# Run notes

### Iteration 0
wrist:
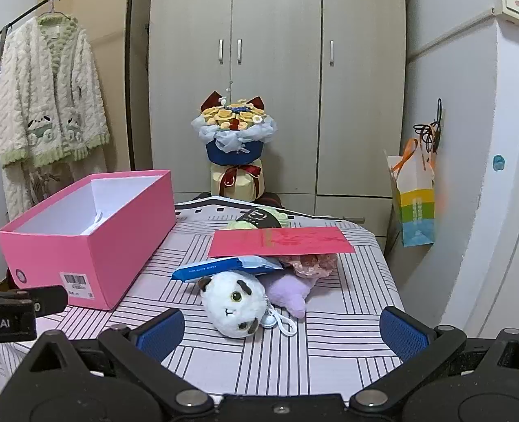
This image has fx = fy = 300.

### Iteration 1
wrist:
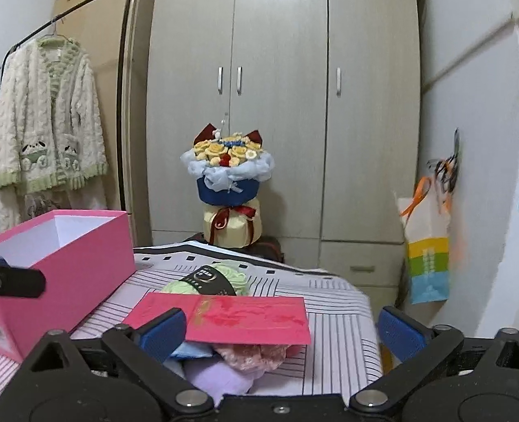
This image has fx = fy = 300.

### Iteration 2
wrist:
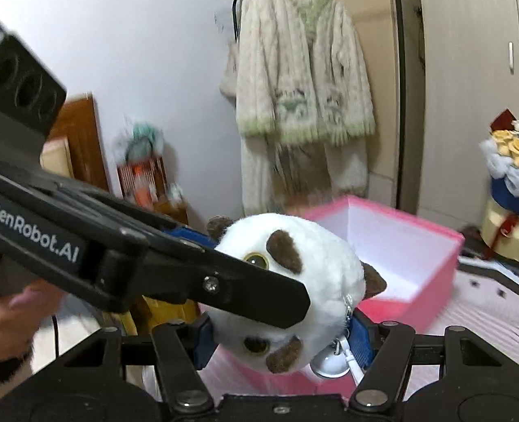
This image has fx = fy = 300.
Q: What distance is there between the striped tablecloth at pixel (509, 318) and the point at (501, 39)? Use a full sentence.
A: Between the striped tablecloth at pixel (509, 318) and the point at (501, 39), the distance is 83.6 centimeters.
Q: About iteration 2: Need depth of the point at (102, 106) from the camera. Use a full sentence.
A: Measured from the camera, the point at (102, 106) is 126.0 centimeters away.
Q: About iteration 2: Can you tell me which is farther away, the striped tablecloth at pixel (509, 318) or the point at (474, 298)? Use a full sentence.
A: Between the striped tablecloth at pixel (509, 318) and the point at (474, 298), the one lying at greater depth is the point at (474, 298).
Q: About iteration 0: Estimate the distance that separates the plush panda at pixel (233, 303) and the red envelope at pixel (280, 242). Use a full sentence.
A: Measured point to point, the plush panda at pixel (233, 303) and the red envelope at pixel (280, 242) are 11.4 centimeters apart.
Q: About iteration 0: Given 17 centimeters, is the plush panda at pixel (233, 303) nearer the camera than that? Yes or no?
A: No
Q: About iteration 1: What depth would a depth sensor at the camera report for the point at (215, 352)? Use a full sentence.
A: Relative to the camera, the point at (215, 352) sits at a depth of 25.5 centimeters.
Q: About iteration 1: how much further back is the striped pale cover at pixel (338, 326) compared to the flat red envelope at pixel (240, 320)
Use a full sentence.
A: Depth-wise, the striped pale cover at pixel (338, 326) exceeds the flat red envelope at pixel (240, 320) by 11.1 centimeters.
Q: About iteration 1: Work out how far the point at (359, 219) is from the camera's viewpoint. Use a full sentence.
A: The point at (359, 219) appears at a camera distance of 109.8 centimeters.
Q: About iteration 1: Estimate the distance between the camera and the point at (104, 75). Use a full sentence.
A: The camera is separated from the point at (104, 75) by 121.9 centimeters.
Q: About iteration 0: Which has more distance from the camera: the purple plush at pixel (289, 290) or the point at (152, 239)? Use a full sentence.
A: Between the purple plush at pixel (289, 290) and the point at (152, 239), the one that lies farther from the camera is the point at (152, 239).
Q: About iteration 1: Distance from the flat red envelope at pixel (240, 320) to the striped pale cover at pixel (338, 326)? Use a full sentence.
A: The straight-line distance between the striped pale cover at pixel (338, 326) and the flat red envelope at pixel (240, 320) is 17.6 centimeters.
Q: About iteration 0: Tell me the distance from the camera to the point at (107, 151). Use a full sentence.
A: The point at (107, 151) appears at a camera distance of 137.3 centimeters.
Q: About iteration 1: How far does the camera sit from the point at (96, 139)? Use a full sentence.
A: The scene depth at the point at (96, 139) is 117.8 centimeters.
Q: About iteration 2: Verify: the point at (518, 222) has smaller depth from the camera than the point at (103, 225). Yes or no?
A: No
